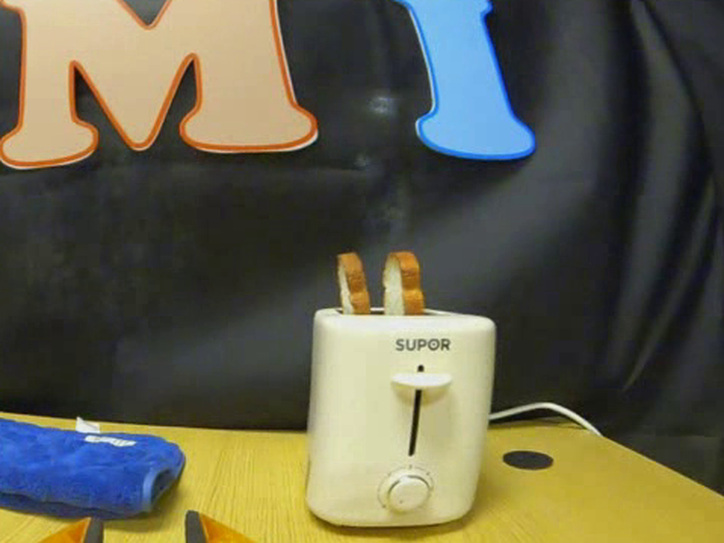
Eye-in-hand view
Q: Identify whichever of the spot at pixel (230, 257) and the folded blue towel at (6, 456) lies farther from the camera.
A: spot at pixel (230, 257)
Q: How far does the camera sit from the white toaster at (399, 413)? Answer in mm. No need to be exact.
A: 321
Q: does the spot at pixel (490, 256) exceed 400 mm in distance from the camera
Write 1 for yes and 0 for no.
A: 1
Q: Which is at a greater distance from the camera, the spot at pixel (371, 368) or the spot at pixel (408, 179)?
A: spot at pixel (408, 179)
